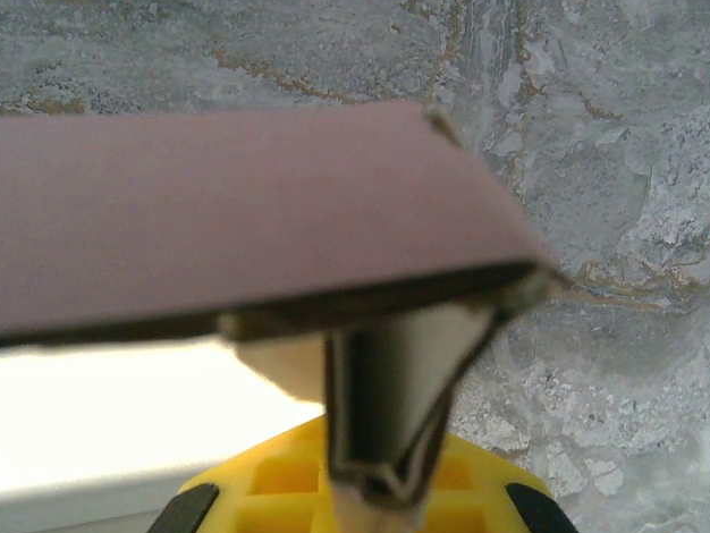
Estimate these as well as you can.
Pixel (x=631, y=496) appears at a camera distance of 6 in.
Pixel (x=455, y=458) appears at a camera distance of 3 in.
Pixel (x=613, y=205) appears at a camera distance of 7 in.
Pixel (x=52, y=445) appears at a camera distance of 5 in.
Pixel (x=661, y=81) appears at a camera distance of 7 in.
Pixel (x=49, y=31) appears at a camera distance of 5 in.
